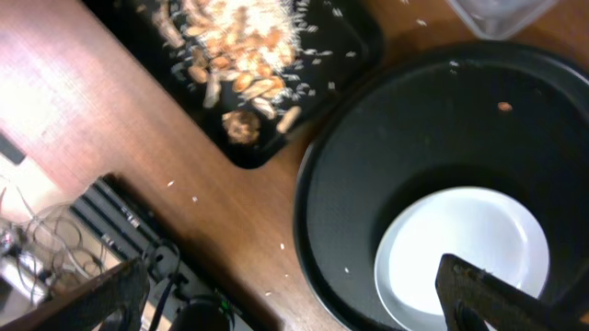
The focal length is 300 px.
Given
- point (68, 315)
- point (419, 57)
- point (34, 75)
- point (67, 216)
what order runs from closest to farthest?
point (68, 315), point (419, 57), point (34, 75), point (67, 216)

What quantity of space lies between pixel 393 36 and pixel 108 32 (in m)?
0.298

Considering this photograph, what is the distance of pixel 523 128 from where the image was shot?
1.024ft

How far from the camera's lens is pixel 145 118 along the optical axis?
12.98 inches

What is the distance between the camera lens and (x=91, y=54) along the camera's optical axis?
318 millimetres

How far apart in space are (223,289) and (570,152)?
16.58 inches

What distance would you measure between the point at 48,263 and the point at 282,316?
0.302 m

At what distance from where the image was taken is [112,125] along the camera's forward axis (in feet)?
1.092

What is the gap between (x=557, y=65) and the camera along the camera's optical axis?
0.946ft

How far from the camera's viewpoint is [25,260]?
0.373 meters

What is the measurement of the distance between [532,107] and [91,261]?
531mm

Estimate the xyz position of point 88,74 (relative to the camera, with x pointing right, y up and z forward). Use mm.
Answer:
(-225, 101, 322)

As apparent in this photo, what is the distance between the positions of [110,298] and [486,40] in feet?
1.150

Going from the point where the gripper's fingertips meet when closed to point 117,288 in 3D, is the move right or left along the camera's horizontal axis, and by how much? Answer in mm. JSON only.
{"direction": "left", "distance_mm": 46}

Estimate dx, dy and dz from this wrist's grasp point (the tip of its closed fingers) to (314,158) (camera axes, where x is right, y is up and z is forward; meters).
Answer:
(0.022, 0.042, 0.230)

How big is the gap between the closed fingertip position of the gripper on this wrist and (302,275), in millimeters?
284

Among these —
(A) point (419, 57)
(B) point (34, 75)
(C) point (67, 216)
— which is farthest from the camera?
(C) point (67, 216)

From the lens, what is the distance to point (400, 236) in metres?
0.338

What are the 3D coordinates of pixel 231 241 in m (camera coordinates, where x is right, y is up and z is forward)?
(-0.076, -0.089, 0.356)

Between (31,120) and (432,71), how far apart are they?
44.3 cm

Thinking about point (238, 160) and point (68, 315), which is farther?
point (238, 160)

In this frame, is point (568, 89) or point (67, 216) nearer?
point (568, 89)

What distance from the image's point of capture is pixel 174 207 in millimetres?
350

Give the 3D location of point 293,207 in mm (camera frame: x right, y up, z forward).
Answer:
(-3, -46, 337)

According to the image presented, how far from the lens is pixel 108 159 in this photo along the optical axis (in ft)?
1.119

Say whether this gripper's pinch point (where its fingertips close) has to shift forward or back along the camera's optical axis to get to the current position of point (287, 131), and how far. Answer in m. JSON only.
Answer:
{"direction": "forward", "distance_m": 0.228}

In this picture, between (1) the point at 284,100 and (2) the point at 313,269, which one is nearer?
(1) the point at 284,100
